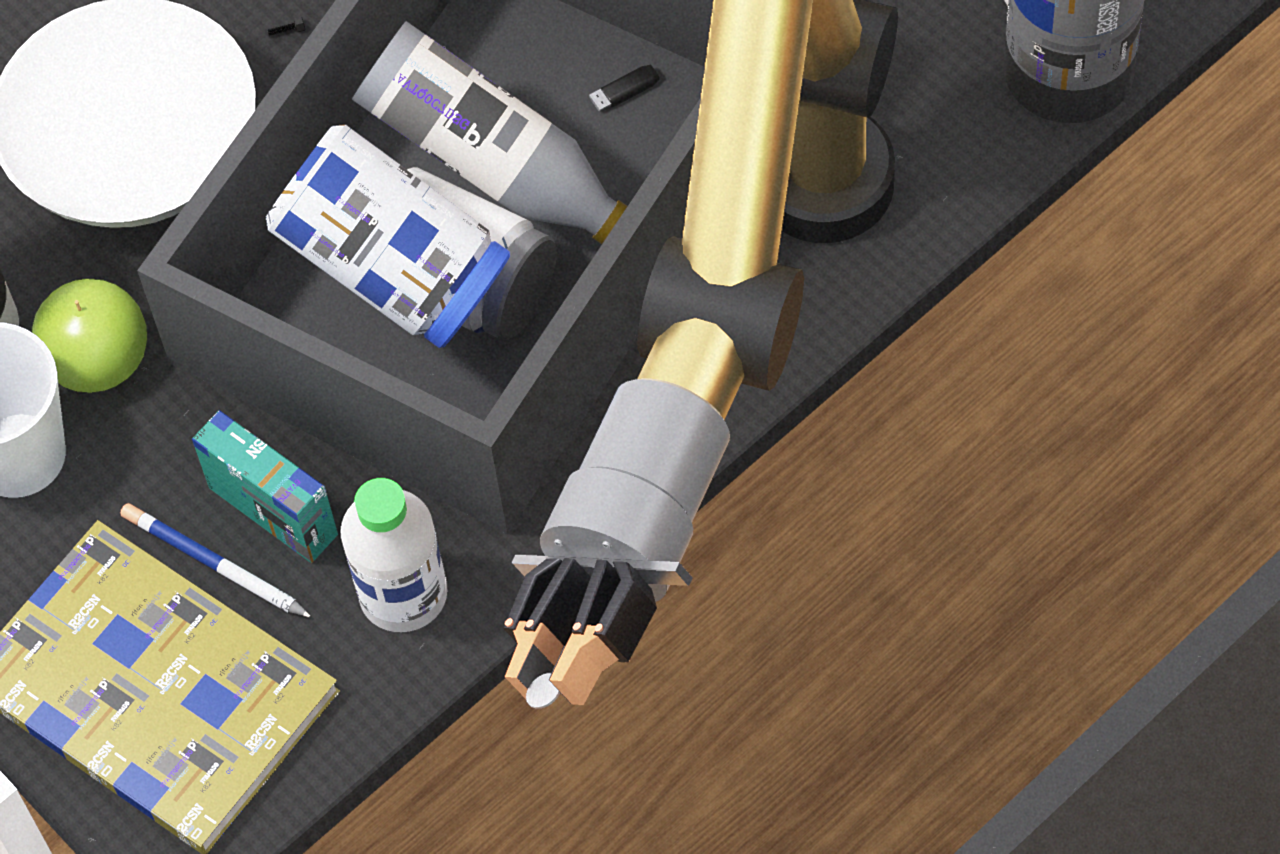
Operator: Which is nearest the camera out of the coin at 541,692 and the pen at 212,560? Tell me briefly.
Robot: The coin.
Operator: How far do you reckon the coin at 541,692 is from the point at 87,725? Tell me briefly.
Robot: Straight line: 0.41 metres.
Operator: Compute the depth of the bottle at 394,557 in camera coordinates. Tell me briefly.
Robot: Looks like 2.12 metres.
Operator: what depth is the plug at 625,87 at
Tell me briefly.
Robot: Close to 2.37 metres.
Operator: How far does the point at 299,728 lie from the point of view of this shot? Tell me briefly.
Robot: 2.17 metres.
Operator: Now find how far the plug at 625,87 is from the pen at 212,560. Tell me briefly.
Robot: Just about 0.43 metres.
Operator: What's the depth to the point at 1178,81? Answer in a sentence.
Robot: The depth is 2.38 metres.
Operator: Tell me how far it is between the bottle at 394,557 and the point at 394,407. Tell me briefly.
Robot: Roughly 0.10 metres.
